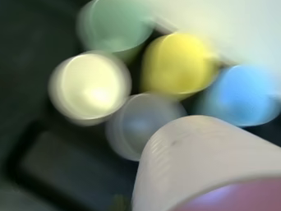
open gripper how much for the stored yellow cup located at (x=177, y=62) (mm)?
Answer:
87 mm
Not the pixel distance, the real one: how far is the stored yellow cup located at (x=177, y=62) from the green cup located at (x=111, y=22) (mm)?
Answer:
93 mm
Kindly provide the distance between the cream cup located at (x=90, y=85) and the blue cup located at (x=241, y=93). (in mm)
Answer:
181 mm
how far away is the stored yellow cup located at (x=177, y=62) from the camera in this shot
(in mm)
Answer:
315 mm
